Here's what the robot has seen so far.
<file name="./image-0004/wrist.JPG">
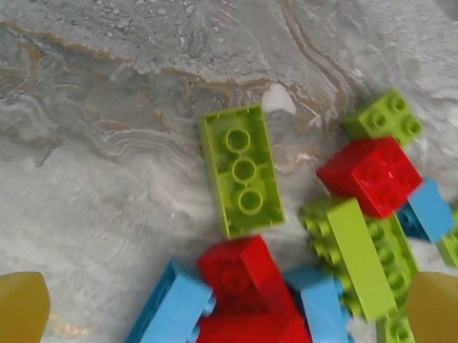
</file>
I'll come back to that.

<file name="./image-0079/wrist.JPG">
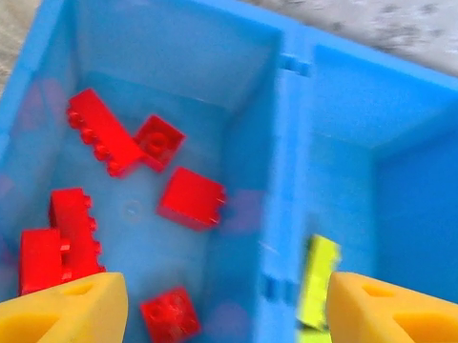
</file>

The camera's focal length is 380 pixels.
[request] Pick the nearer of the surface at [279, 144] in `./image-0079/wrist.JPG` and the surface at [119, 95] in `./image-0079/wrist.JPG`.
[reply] Should be the surface at [279, 144] in `./image-0079/wrist.JPG`.
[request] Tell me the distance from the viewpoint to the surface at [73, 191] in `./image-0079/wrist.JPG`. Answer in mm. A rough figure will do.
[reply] It's about 248 mm away.
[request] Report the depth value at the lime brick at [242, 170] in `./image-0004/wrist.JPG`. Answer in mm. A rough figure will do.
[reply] Around 197 mm.
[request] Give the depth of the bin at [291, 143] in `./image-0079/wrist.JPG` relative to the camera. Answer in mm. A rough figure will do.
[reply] 215 mm from the camera.
